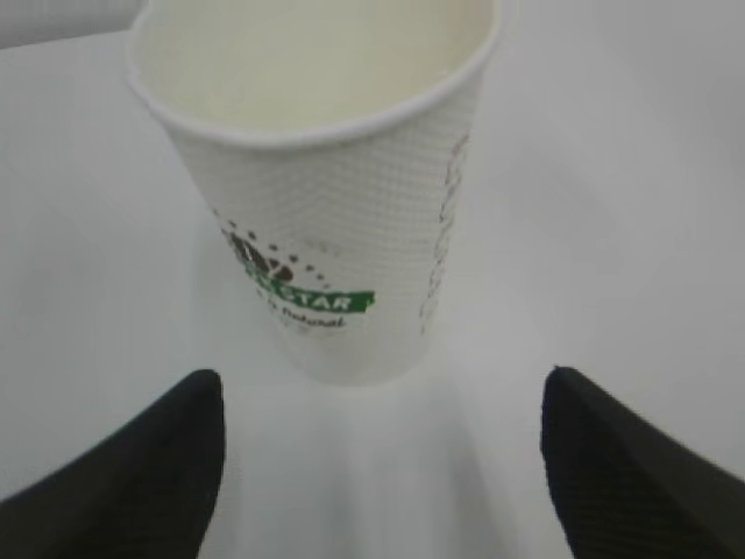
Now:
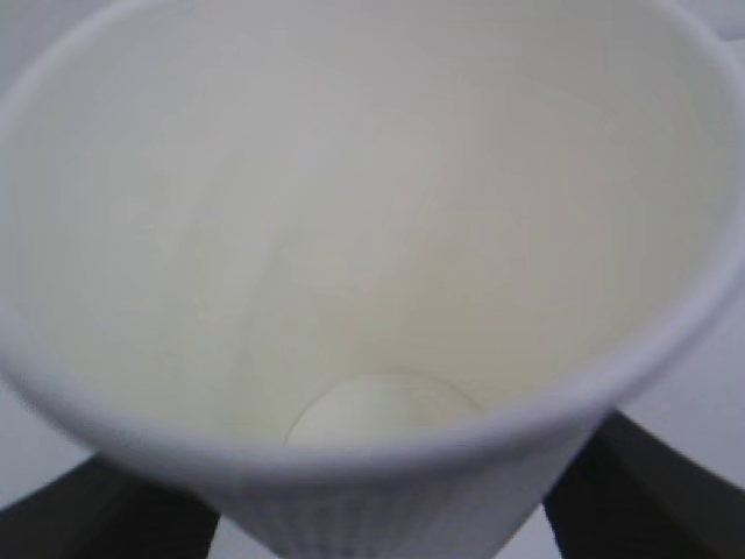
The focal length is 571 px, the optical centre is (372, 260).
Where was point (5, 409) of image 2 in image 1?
[201, 275]
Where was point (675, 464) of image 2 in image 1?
on the gripper
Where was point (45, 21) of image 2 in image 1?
out of view
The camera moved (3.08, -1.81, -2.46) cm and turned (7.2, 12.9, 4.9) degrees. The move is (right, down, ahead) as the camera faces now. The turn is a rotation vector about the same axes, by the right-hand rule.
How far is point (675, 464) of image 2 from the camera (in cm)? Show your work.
In image 1: it moves with the camera, so can't triangulate
Estimated depth: about 7.8 cm
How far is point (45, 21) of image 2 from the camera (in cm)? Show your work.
In image 1: out of view, so can't triangulate
Estimated depth: about 36.4 cm
